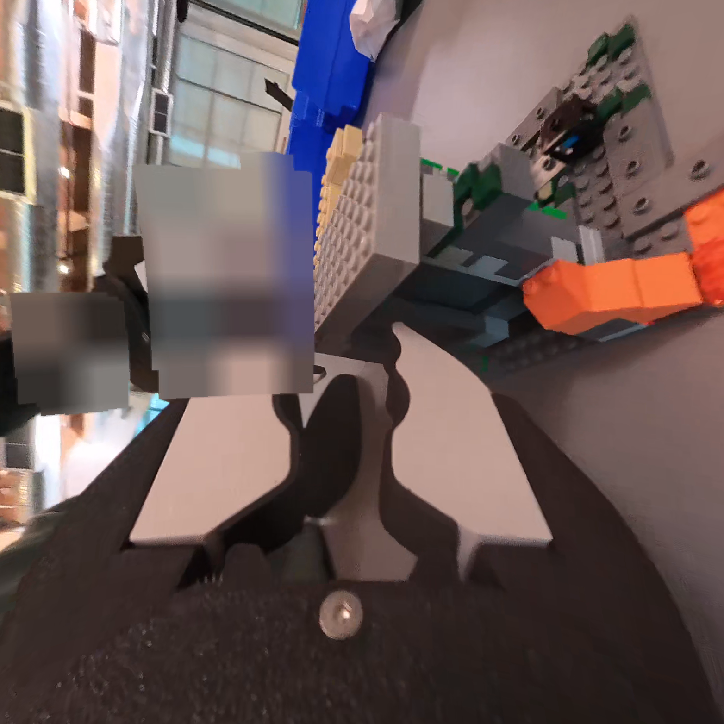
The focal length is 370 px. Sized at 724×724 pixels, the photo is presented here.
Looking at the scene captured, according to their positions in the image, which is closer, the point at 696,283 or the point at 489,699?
the point at 489,699

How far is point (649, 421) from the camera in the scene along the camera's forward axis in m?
0.12

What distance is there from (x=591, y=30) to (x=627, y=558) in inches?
8.59

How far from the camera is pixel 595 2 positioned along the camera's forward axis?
0.17 meters

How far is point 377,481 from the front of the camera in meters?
0.30

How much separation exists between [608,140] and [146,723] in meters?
0.20

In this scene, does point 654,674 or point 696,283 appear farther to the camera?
point 696,283

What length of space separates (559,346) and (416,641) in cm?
13.0

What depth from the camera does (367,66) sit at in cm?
53.4

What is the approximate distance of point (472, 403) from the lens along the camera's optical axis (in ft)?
0.30

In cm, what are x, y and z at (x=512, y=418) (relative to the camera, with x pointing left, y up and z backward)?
(-3.4, -1.3, -8.9)

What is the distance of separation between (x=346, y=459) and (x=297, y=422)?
189 millimetres

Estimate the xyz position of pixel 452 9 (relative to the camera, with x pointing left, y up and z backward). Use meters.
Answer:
(-0.076, 0.303, -0.318)

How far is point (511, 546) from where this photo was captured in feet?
0.21

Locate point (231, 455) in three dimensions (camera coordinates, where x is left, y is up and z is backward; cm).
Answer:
(2.7, -1.9, -7.6)

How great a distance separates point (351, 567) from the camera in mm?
326

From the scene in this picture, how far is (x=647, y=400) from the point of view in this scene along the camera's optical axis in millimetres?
124

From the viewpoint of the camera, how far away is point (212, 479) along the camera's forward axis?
0.07 m

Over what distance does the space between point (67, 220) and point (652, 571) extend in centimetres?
588.9

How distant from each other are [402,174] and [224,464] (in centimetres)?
8.4
